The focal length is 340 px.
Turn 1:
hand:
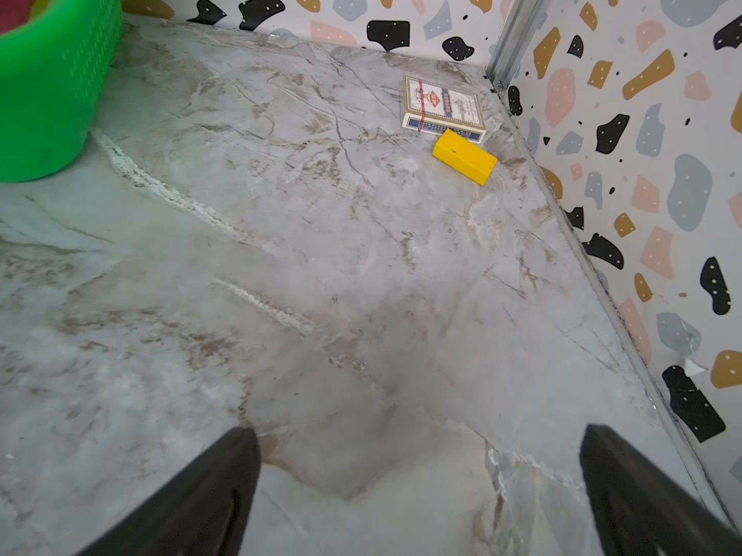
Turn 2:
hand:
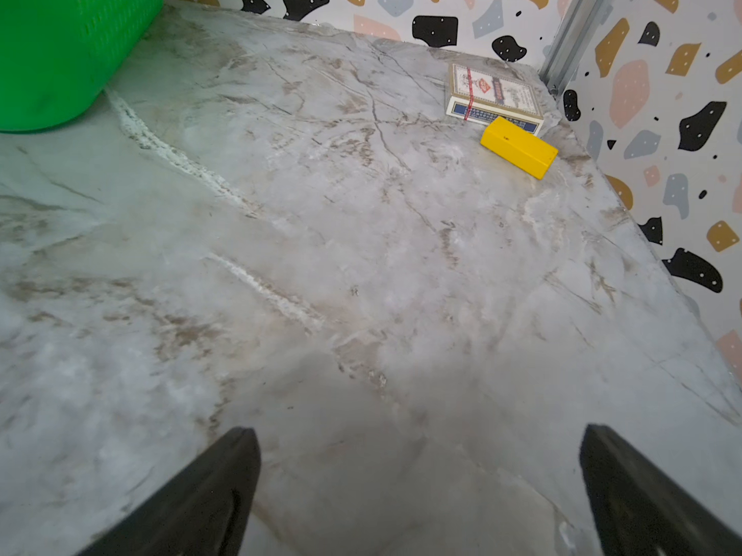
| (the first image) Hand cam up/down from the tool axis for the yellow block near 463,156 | Up. |
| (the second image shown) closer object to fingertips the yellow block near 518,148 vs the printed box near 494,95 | The yellow block. |
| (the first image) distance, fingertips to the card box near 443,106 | 32.3 cm. |
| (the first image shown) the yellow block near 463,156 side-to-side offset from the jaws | 3.7 cm right. |
